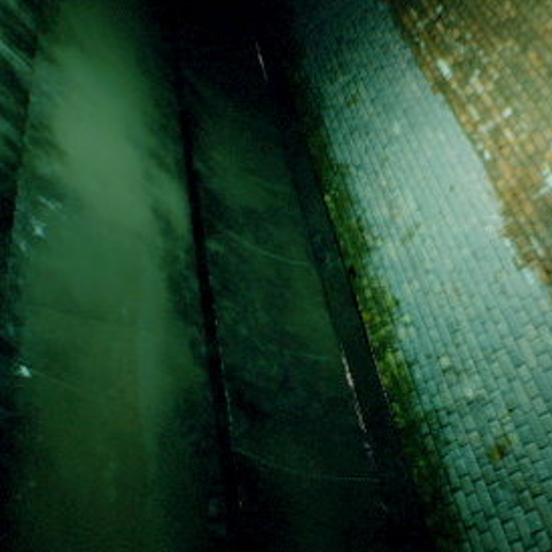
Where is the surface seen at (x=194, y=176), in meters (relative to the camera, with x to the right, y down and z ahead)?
(-0.73, -0.88, 6.52)

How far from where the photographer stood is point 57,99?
214 inches

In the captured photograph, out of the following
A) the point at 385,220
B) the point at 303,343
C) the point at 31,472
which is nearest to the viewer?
the point at 31,472

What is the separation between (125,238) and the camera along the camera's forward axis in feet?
16.5

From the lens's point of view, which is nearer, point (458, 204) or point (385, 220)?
point (458, 204)

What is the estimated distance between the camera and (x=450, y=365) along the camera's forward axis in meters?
5.24

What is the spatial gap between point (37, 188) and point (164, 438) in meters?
1.82

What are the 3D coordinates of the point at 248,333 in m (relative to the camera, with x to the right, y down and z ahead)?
(-0.21, 0.51, 5.39)

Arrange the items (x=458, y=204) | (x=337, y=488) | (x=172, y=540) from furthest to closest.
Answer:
(x=458, y=204)
(x=337, y=488)
(x=172, y=540)

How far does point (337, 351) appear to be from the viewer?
19.2 ft

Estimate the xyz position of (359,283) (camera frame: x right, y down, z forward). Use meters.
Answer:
(0.85, 0.11, 6.48)

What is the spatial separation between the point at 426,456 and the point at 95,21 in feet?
17.1

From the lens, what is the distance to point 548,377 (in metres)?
4.59

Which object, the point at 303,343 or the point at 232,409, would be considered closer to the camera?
the point at 232,409

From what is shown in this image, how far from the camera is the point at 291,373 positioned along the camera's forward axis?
212 inches

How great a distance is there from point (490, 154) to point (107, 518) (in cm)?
478

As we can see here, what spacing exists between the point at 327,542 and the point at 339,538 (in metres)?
0.12

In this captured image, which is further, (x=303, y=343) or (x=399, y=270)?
(x=399, y=270)

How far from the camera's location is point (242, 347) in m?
5.18

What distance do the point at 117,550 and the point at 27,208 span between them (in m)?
2.21

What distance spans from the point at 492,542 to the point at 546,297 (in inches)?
78.5

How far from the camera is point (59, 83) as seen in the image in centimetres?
563

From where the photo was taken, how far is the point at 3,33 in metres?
5.07
